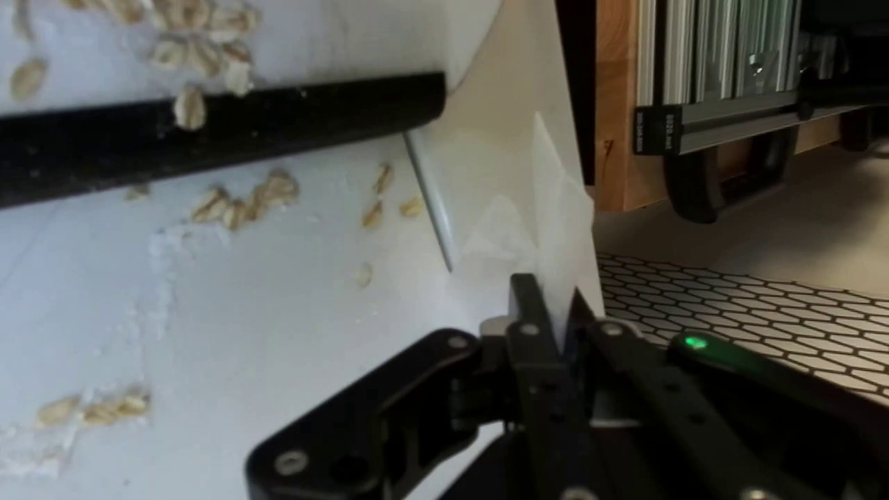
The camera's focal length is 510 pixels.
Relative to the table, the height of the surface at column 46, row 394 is 0 inches.
